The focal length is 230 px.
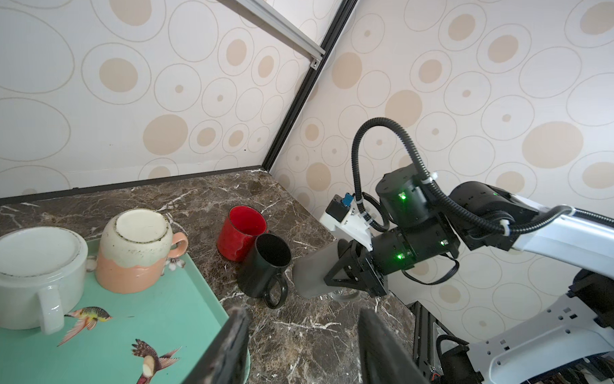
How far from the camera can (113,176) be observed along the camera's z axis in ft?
1.61

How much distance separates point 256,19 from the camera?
0.52 metres

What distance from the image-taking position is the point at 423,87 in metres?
0.66

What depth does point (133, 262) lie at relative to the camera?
30.9 cm

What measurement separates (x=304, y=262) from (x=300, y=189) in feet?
1.65

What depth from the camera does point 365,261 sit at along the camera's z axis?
0.33 meters

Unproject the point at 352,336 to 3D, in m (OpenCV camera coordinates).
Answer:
(0.103, 0.306, 0.516)

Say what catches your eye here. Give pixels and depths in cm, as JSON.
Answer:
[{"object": "grey mug", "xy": [309, 276], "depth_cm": 41.6}]

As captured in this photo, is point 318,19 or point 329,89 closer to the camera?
point 318,19

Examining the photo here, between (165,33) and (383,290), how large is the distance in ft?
1.81

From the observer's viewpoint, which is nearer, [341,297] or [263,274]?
[263,274]

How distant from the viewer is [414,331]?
25.21 inches

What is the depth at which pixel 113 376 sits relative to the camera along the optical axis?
0.885 feet

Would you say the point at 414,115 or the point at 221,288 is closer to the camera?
the point at 221,288

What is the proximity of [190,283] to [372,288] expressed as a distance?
1.029 feet

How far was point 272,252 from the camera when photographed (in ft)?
1.59

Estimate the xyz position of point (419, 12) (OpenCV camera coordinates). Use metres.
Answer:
(0.311, -0.466, 0.638)

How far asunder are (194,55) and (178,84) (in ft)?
0.22
